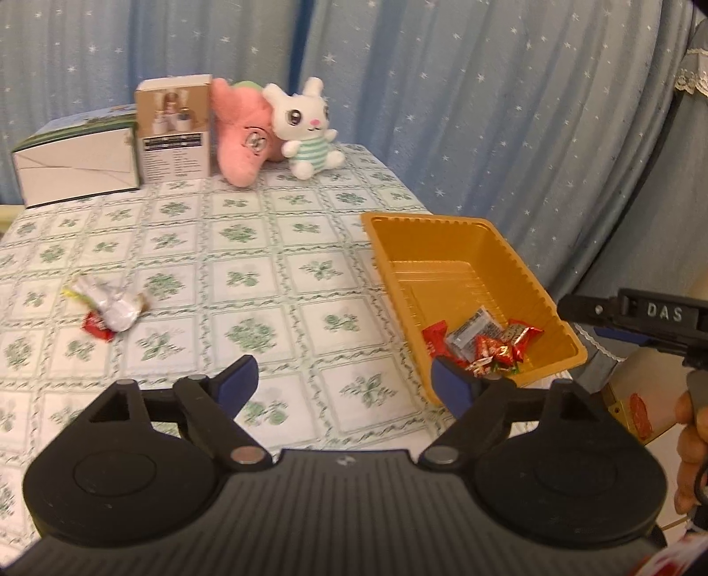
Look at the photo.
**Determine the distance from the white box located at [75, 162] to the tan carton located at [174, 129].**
20.3 cm

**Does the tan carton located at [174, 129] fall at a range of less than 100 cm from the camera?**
yep

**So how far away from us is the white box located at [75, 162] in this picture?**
42.1 cm

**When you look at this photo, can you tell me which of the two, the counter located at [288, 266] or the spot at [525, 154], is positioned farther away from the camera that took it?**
the spot at [525, 154]

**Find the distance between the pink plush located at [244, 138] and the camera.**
55.0 cm

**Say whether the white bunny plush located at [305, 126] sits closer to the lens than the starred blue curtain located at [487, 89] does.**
yep

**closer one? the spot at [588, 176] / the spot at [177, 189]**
the spot at [177, 189]

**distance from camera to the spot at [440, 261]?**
49.5 cm

